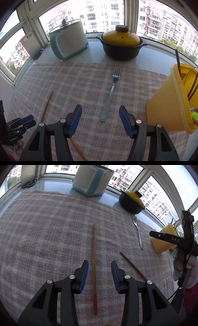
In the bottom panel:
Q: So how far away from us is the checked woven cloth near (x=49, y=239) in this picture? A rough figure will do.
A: approx. 139 millimetres
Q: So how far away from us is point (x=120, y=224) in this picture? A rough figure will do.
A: approx. 266 millimetres
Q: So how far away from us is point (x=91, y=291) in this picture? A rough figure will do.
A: approx. 126 millimetres
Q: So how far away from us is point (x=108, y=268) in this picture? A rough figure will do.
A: approx. 164 millimetres
